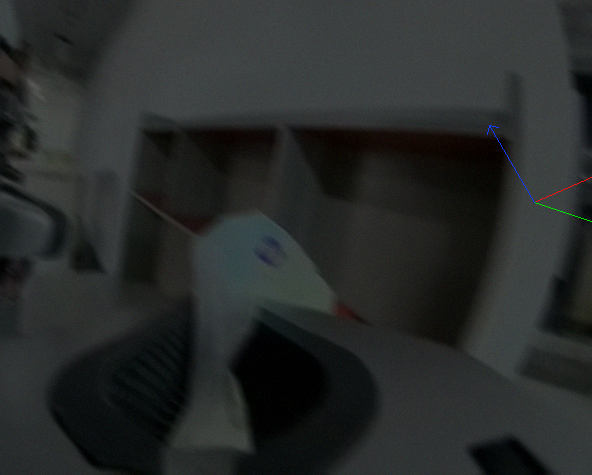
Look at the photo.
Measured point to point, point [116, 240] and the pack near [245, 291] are 1.427 m apart.
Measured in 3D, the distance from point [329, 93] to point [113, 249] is 1.384 m.
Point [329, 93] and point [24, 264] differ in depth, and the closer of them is point [24, 264].
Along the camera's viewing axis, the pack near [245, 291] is 0.096 m out.
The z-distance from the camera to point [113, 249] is 1.206 m.
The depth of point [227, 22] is 0.574 m.
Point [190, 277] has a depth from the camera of 0.725 m.
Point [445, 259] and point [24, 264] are 0.421 m apart.
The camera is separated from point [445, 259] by 0.337 m.
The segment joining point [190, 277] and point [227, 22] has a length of 0.805 m.
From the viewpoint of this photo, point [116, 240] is 1.172 m away.
